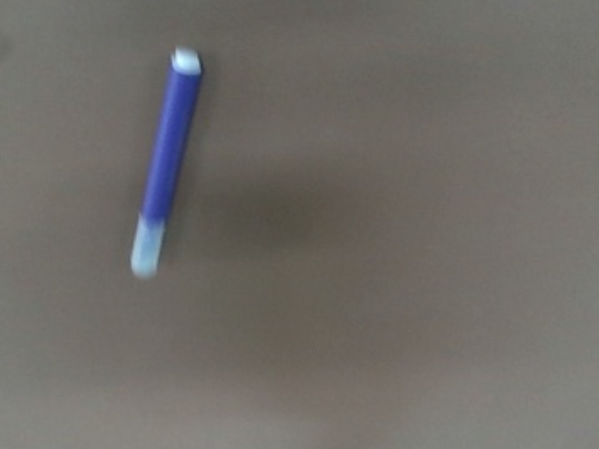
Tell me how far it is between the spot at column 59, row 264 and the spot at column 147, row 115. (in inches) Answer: 4.5 inches.
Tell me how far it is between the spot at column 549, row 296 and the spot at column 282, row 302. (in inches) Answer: 6.4 inches.
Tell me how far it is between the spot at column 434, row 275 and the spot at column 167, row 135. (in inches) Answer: 7.0 inches.
